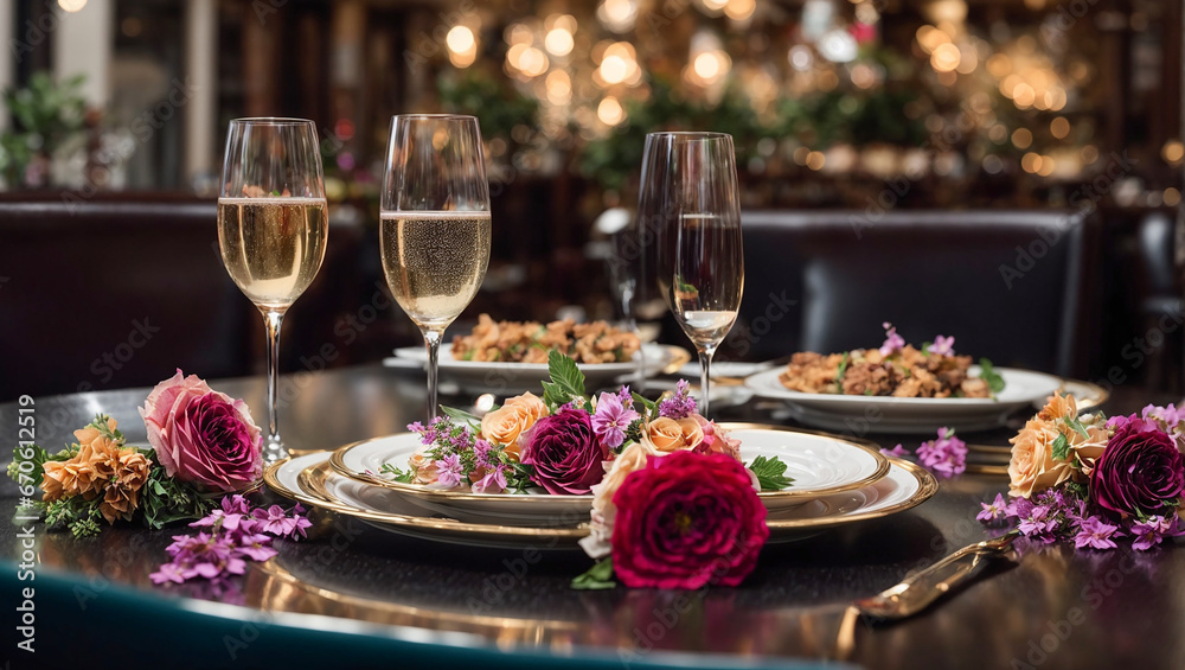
Query: Along the viewing direction, how far away is the cooked meat dish at (545, 340)? [inches]
Result: Maybe 50.5 inches.
Query: Let me know the depth of the gold-rimmed plate at (563, 534). [inches]
Result: Roughly 30.7 inches from the viewpoint.
Query: Between the stacked plate at (563, 518) and the champagne flute at (273, 227), what's the distance? [inches]
Result: Best guess: 10.7 inches.
Query: What's the range from the camera to the champagne flute at (273, 227)? [inches]
Result: About 38.5 inches from the camera.
Query: how far is the flower garland on table at (623, 472) from the cooked meat dish at (545, 340) in real life
[inches]
Result: Roughly 20.5 inches.
Query: the depth at the flower garland on table at (623, 472)? [inches]
Result: The camera is 30.2 inches from the flower garland on table at (623, 472).
Query: How far is pixel (681, 230) from where the picture was taken? [inches]
Result: Roughly 36.7 inches from the viewpoint.
